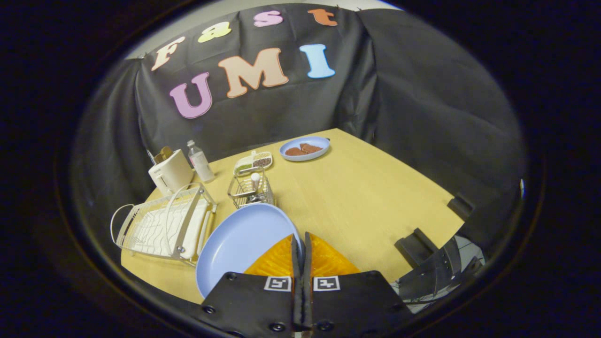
Give me the depth of the spot at pixel (241, 82). I need it in centimeters.
It's 70.3 cm away.
Work out how far the spot at pixel (351, 168) is from the camera's viewpoint. I need it in centimeters.
Close to 46.9 cm.
Tell me whether the spot at pixel (182, 225) is closer to the camera than the spot at pixel (212, 74). Return a boolean.
True
How far off is the spot at pixel (212, 74) from the spot at pixel (351, 168)? I need it in centimeters.
They're about 101.1 cm apart.
I need to know which is nearer the camera, the spot at pixel (392, 140) or the spot at pixel (210, 106).
The nearer one is the spot at pixel (210, 106).
